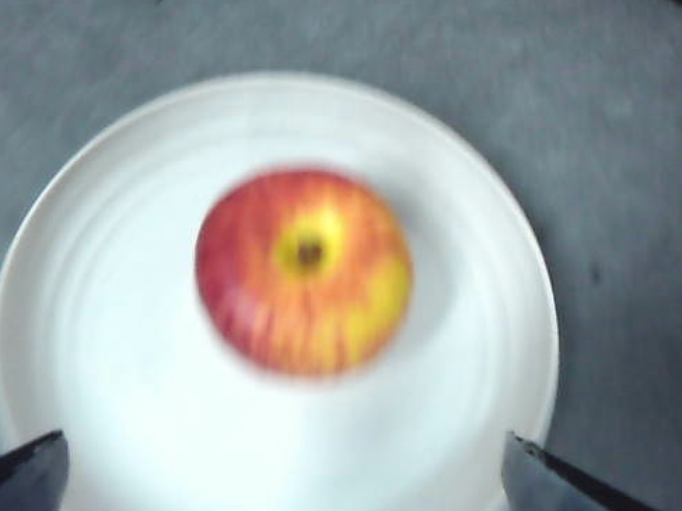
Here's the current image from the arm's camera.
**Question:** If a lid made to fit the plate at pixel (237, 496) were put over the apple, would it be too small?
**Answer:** No.

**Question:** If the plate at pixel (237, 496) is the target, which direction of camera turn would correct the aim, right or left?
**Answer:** Left.

